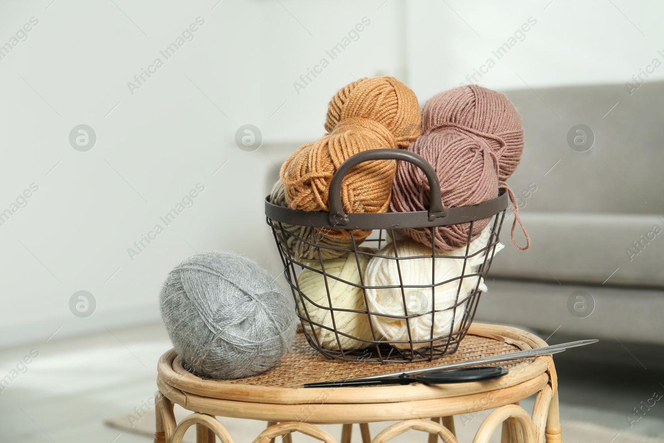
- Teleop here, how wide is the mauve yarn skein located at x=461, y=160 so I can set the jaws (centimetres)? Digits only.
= 10.3
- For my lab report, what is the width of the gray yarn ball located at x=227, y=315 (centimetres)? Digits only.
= 13.8
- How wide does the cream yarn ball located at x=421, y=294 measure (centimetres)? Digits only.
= 10.7
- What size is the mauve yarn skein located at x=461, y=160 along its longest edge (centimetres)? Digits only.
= 16.8
